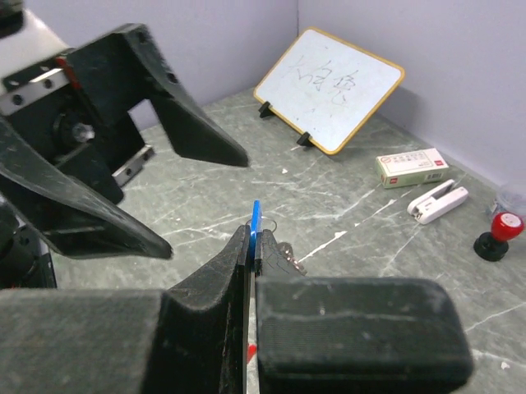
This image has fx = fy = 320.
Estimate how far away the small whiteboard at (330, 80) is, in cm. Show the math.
Actual size ~ 20.9 cm
Endpoints: (293, 126), (358, 48)
Size in the image = sqrt((358 - 293)**2 + (126 - 48)**2) = 102 px
Distance = focal length * actual size / size in the image = 320 * 20.9 / 102 = 65.6 cm
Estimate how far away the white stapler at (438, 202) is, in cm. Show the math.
Actual size ~ 4.1 cm
Endpoints: (431, 190), (444, 212)
Size in the image = sqrt((444 - 431)**2 + (212 - 190)**2) = 26 px
Distance = focal length * actual size / size in the image = 320 * 4.1 / 26 = 50.5 cm
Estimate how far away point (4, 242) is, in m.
0.444
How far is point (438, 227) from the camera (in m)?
0.523
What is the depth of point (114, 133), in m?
0.238
